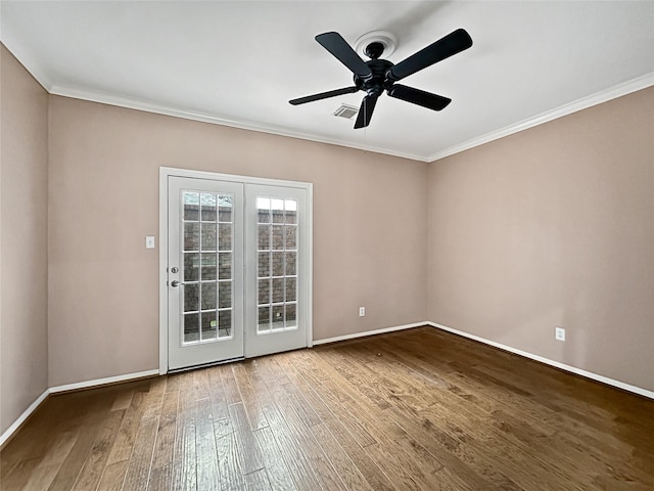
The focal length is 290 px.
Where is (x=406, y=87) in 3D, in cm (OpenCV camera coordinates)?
(53, -106, 194)

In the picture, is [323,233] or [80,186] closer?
[80,186]

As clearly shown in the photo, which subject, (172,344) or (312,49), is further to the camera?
(172,344)

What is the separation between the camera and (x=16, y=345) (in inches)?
81.0

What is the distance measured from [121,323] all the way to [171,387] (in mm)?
771

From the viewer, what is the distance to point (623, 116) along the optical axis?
8.38 feet

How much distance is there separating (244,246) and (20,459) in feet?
7.21

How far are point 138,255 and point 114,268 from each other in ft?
0.73

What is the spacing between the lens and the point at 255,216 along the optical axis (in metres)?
3.33

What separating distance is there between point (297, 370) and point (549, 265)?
9.56ft

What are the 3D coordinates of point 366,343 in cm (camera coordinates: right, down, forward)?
(52, 129, 382)

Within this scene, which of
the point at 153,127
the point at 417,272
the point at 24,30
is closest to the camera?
the point at 24,30

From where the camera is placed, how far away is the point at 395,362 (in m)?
3.21

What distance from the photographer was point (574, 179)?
288cm

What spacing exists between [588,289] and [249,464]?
331cm

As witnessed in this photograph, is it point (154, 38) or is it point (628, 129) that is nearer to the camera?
point (154, 38)

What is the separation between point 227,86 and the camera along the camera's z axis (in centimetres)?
252

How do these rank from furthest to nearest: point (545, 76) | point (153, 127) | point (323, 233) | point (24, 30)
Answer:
point (323, 233), point (153, 127), point (545, 76), point (24, 30)

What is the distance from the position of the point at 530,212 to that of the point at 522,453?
247 centimetres

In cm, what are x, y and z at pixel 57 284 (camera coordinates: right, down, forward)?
(-236, 34, 252)

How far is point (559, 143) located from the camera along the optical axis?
9.86 ft

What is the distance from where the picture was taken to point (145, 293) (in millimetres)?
2834

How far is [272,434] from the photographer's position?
201cm
